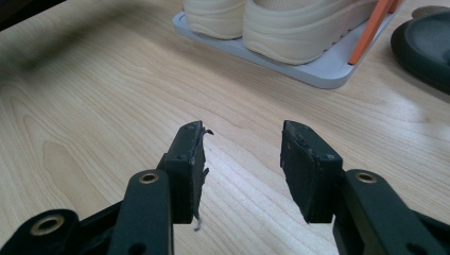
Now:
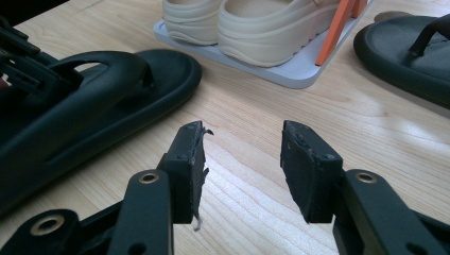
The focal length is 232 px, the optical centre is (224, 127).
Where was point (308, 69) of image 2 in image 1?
[340, 68]
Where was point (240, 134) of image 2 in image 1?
[265, 136]
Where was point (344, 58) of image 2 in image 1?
[379, 57]
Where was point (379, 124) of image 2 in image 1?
[420, 131]
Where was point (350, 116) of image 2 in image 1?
[387, 121]
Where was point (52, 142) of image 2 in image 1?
moved
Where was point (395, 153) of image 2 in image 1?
[440, 165]
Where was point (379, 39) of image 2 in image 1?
[421, 37]
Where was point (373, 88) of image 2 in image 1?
[412, 91]
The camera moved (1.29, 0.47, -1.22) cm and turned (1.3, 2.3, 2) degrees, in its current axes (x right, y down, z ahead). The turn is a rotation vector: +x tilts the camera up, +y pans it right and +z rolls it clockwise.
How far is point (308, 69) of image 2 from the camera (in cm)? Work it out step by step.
In image 1: (340, 68)
Lens distortion: small
Corrected for the turn = (340, 68) rotated by (-1.3, -2.3, -2) degrees = (326, 71)
Disparity in x = 326 - 308 = 18 px
Pixels from centre = 326 - 224 = 102 px
Depth = (focal length * move right - pixels from centre * move ahead) / disparity = (232 * 1.29 - 102 * (-1.22)) / 18 = (299.28 - (-124.44)) / 18 = 423.72 / 18 = 23.5 cm
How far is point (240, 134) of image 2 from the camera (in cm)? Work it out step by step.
In image 1: (265, 136)
Lens distortion: small
Corrected for the turn = (265, 136) rotated by (-1.3, -2.3, -2) degrees = (256, 140)
Disparity in x = 256 - 240 = 16 px
Pixels from centre = 256 - 224 = 32 px
Depth = (focal length * move right - pixels from centre * move ahead) / disparity = (232 * 1.29 - 32 * (-1.22)) / 16 = (299.28 - (-39.04)) / 16 = 338.32 / 16 = 21.1 cm
